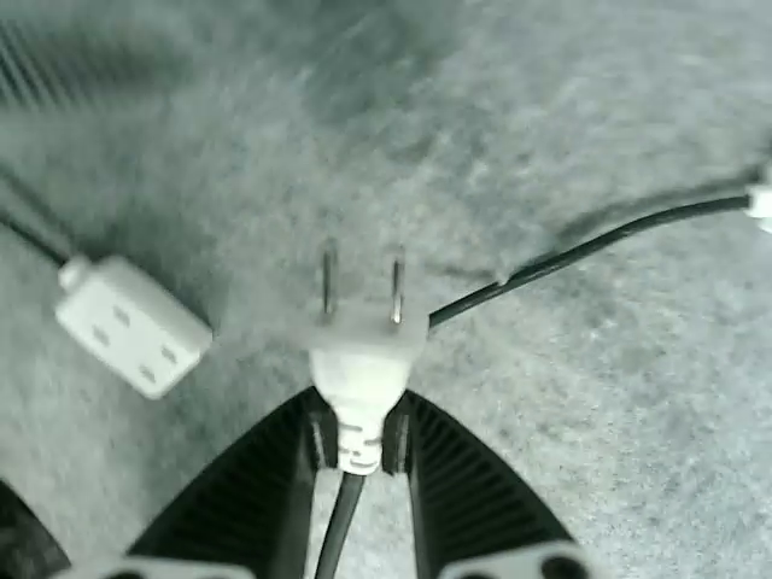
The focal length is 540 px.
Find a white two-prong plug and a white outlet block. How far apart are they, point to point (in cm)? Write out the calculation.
White two-prong plug: pixel (362, 361), depth ≈ 10.5 cm
White outlet block: pixel (129, 325), depth ≈ 19.9 cm
Difference across the image ≈ 9.1 cm
Depth difference = 19.9 - 10.5 = 9.4 cm
Straight-line distance = √(difference across the image² + depth difference²) = √(9.1² + 9.4²) = 13.1 cm
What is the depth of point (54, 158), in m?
0.195
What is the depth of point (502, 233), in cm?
20.8
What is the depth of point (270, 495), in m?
0.091
